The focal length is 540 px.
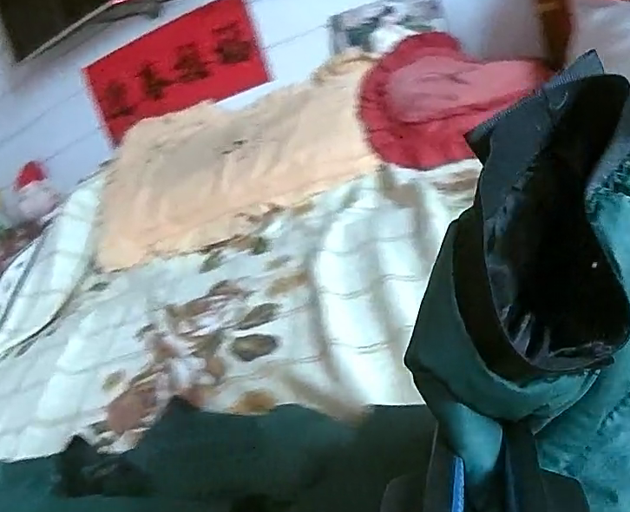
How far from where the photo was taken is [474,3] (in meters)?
1.075

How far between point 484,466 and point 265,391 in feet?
1.283

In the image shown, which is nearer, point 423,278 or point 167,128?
point 423,278

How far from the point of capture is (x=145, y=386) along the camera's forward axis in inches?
22.17

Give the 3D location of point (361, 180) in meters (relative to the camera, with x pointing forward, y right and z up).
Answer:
(0.927, 0.079, 0.132)

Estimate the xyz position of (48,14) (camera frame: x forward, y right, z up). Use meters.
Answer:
(1.071, -0.681, 0.564)

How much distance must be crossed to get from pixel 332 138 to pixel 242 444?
693 mm

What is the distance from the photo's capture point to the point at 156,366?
23.11 inches

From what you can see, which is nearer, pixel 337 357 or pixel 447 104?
pixel 337 357

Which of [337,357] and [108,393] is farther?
[108,393]

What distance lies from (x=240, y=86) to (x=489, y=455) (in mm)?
1244

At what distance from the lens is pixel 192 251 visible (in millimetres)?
994

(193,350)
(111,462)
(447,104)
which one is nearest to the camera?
(111,462)

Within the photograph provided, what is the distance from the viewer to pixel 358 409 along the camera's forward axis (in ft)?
1.290

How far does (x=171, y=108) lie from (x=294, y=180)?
498 mm

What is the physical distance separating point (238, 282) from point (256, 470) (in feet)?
1.211

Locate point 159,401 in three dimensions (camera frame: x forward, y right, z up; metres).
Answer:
(0.527, -0.169, -0.145)

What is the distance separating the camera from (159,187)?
1.077m

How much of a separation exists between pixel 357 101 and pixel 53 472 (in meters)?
0.810

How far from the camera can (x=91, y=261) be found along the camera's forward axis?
1.093 meters

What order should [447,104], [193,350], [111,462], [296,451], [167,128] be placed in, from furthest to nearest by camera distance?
[167,128], [447,104], [193,350], [111,462], [296,451]

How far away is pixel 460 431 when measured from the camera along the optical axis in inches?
3.76

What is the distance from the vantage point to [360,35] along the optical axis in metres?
1.145
